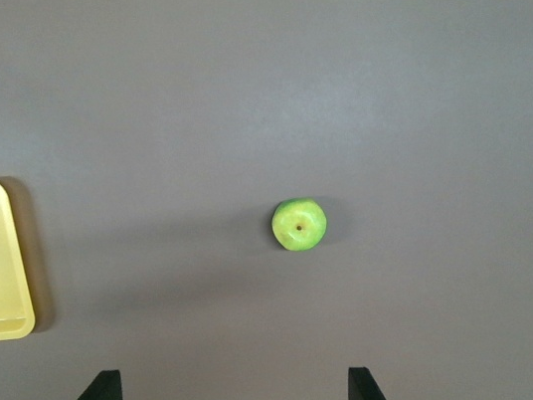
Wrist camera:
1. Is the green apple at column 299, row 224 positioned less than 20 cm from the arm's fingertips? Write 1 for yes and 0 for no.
0
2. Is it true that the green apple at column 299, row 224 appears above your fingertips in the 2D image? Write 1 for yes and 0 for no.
1
